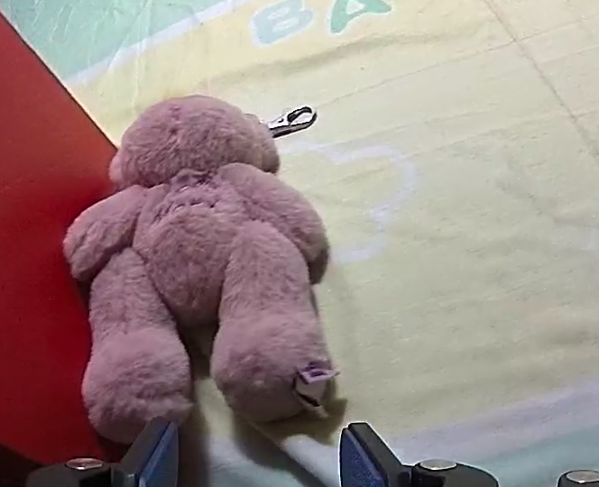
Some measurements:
Estimate how far from the lens point column 558, row 20 is. [mm] A rough figure will do.

299 millimetres

Tell me the distance from the viewpoint to point column 294, row 347. [mm] A rough figure will do.

225 millimetres

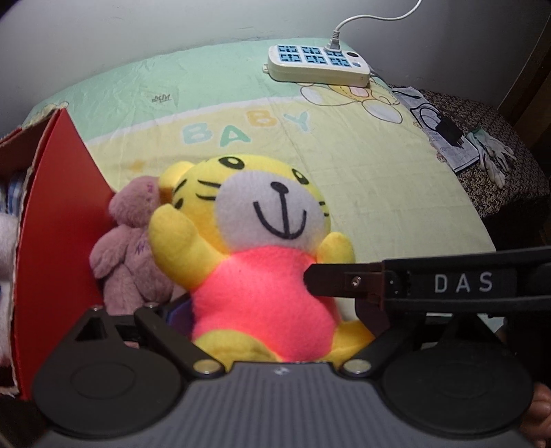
Estimate how far from the lens point column 185, row 112 is. [mm] A rough figure will do.

307 millimetres

Tell me the distance from the viewpoint to point column 416, row 68. [mm] A rough figure will do.

592 millimetres

